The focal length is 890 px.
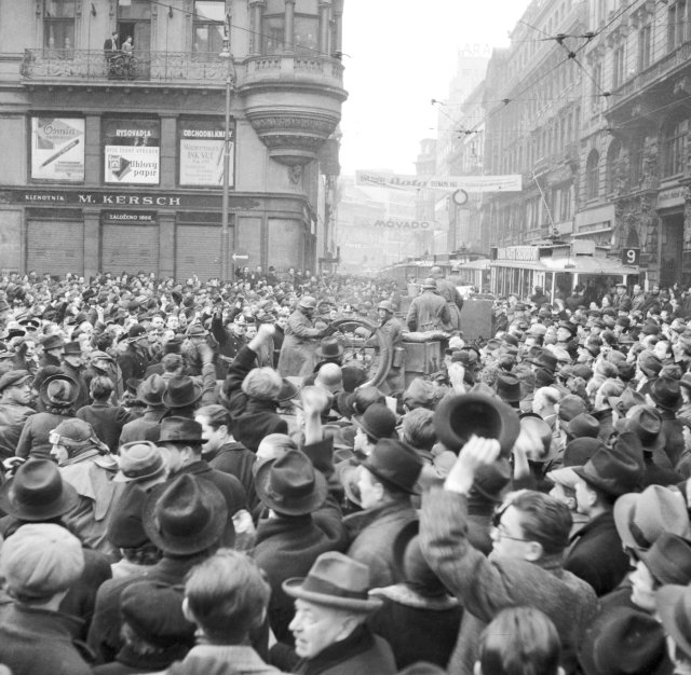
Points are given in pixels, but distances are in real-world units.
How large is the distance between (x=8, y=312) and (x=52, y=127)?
22.9m

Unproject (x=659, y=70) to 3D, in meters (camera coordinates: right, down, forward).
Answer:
(11.51, -9.80, 32.78)

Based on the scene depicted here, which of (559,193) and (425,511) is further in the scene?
(559,193)

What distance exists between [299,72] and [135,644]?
3255 cm

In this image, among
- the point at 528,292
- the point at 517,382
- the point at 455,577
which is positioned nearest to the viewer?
the point at 455,577

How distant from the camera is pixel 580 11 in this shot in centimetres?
4759

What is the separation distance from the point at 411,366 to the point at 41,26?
2943 centimetres

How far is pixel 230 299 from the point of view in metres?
22.6

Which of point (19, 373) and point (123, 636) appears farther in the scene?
point (19, 373)

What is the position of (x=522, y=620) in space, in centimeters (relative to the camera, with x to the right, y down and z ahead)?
(53, 84, 266)

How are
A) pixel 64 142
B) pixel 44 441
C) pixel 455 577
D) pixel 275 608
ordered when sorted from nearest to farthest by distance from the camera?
pixel 455 577
pixel 275 608
pixel 44 441
pixel 64 142

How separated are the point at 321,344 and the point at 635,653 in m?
7.36

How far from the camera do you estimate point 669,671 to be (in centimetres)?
290

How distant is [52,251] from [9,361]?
28558mm

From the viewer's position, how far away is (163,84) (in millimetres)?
34562

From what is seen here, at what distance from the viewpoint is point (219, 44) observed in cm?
3547

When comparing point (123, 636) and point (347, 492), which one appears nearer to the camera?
point (123, 636)

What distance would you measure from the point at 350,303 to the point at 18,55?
2126cm

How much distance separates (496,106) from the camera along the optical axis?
73.6 meters

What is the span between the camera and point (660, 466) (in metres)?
5.86

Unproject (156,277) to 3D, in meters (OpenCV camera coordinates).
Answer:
(-7.29, -2.31, 34.38)

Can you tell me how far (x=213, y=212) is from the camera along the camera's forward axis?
35.5 metres

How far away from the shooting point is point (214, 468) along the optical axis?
5.43m
